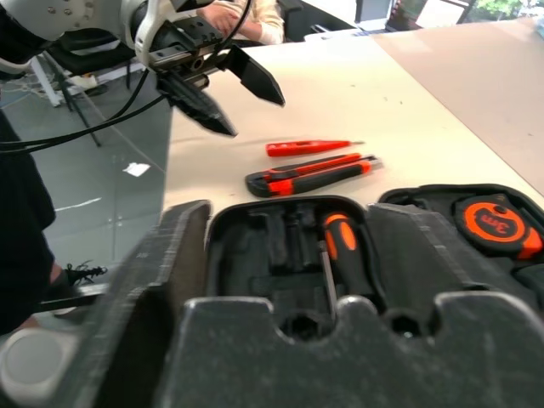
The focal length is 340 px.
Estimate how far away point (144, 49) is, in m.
0.276
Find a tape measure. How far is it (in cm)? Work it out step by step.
Position in the image: (494, 225)
Edges: (469, 199), (523, 258)
Size in the image = sqrt((523 - 469)^2 + (258 - 199)^2) = 80 px
Actual size ≈ 6.3 cm
Distance from the camera = focal length * actual size / size in the image = 340 * 6.3 / 80 = 26.8 cm
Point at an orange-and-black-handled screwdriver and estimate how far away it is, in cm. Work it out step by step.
Position in the image: (344, 248)
Edges: (330, 259), (362, 251)
Size in the image = sqrt((362 - 330)^2 + (259 - 251)^2) = 33 px
Actual size ≈ 2.6 cm
Distance from the camera = focal length * actual size / size in the image = 340 * 2.6 / 33 = 26.8 cm
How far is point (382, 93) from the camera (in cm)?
49.1
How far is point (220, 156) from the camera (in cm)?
40.6
